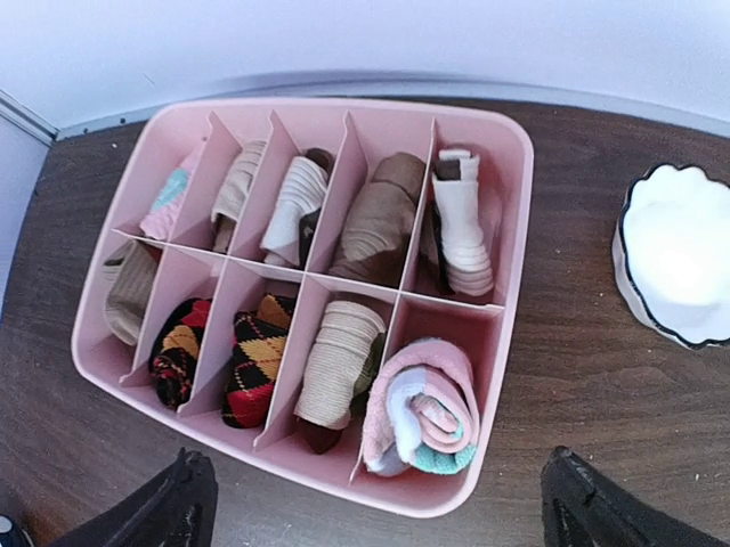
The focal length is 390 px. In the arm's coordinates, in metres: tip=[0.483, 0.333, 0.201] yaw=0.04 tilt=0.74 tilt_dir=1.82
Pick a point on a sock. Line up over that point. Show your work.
Sock: at (340, 364)
Spot straight below the gripper: (411, 439)
Offset right in the picture ≈ -0.047 m
Offset up in the picture ≈ 0.041 m
Picture right, in the arm's axes = (cos(yaw), sin(yaw)) = (cos(0.04), sin(0.04)) = (0.999, 0.040)
Picture up, in the arm's axes = (-sin(yaw), cos(yaw)) = (-0.040, 0.999)
Move = offset right * picture right + offset up * picture up = -0.047 * (0.999, 0.040) + 0.041 * (-0.040, 0.999) = (-0.049, 0.039) m
Target = tip + move = (0.483, 0.333) + (-0.049, 0.039) = (0.434, 0.372) m
Length of the move = sqrt((-0.049)^2 + 0.039^2) = 0.063 m
Lined up before the move (within 0.02 m)? 0.063 >= 0.02, so no
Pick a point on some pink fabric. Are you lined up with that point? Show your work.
Pink fabric: at (449, 375)
Spot straight below the gripper: (411, 439)
Offset right in the picture ≈ 0.019 m
Offset up in the picture ≈ 0.030 m
Picture right, in the arm's axes = (cos(yaw), sin(yaw)) = (cos(0.04), sin(0.04)) = (0.999, 0.040)
Picture up, in the arm's axes = (-sin(yaw), cos(yaw)) = (-0.040, 0.999)
Move = offset right * picture right + offset up * picture up = 0.019 * (0.999, 0.040) + 0.030 * (-0.040, 0.999) = (0.018, 0.031) m
Target = tip + move = (0.483, 0.333) + (0.018, 0.031) = (0.501, 0.364) m
Length of the move = sqrt(0.018^2 + 0.031^2) = 0.036 m
Lined up (within 0.02 m)? 0.036 >= 0.02, so no
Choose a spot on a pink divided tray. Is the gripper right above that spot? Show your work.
Pink divided tray: at (361, 131)
Spot straight below the gripper: (411, 439)
Offset right in the picture ≈ -0.029 m
Offset up in the picture ≈ 0.199 m
Picture right, in the arm's axes = (cos(yaw), sin(yaw)) = (cos(0.04), sin(0.04)) = (0.999, 0.040)
Picture up, in the arm's axes = (-sin(yaw), cos(yaw)) = (-0.040, 0.999)
Move = offset right * picture right + offset up * picture up = -0.029 * (0.999, 0.040) + 0.199 * (-0.040, 0.999) = (-0.037, 0.198) m
Target = tip + move = (0.483, 0.333) + (-0.037, 0.198) = (0.446, 0.531) m
Length of the move = sqrt((-0.037)^2 + 0.198^2) = 0.201 m
Lined up (within 0.02 m)? 0.201 >= 0.02, so no
